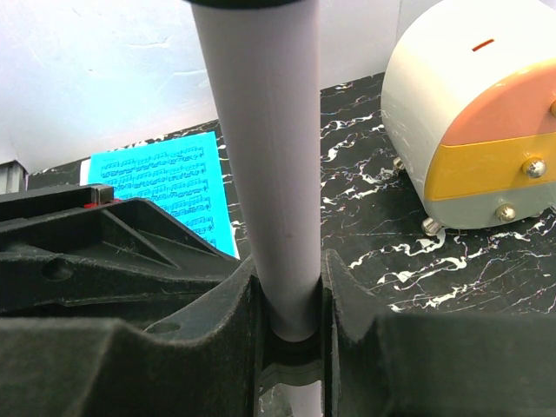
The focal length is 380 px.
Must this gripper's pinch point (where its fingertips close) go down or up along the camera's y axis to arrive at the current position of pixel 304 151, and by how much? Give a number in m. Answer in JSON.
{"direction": "up", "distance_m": 0.030}

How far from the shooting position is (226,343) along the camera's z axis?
0.249 feet

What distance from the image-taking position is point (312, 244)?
94mm

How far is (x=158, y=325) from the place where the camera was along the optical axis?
0.075 metres

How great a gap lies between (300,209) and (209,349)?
3.4 cm

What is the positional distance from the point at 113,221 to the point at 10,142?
0.573m

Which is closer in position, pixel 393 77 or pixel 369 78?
pixel 393 77

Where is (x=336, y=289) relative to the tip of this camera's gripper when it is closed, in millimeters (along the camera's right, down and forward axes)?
(9, 2, -52)

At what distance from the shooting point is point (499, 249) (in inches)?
18.46

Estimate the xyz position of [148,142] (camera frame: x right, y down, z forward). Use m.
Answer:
(-0.223, -0.113, 0.676)

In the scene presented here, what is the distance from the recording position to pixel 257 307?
11.4 centimetres

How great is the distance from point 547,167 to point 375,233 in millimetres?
218

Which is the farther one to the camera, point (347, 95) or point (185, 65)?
point (347, 95)

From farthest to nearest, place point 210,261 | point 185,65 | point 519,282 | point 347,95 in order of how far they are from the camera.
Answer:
point 347,95 > point 185,65 > point 519,282 > point 210,261

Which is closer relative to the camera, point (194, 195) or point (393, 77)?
point (393, 77)

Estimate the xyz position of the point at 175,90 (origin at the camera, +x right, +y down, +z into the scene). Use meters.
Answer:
(-0.172, -0.200, 0.661)

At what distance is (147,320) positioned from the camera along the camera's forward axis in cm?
15.5

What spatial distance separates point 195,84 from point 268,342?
614mm

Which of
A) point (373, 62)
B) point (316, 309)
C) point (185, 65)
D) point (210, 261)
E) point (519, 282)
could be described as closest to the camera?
point (316, 309)

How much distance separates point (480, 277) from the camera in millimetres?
447

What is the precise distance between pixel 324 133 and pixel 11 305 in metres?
0.569

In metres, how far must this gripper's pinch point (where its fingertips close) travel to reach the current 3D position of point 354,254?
0.355

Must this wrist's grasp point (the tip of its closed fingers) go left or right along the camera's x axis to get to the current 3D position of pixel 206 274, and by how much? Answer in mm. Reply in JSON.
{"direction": "left", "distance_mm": 37}

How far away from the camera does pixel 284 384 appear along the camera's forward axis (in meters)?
0.132

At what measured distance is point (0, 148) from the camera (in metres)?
0.625

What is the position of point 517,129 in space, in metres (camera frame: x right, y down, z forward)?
(0.233, -0.078, 0.345)

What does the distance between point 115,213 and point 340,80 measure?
67.5 centimetres
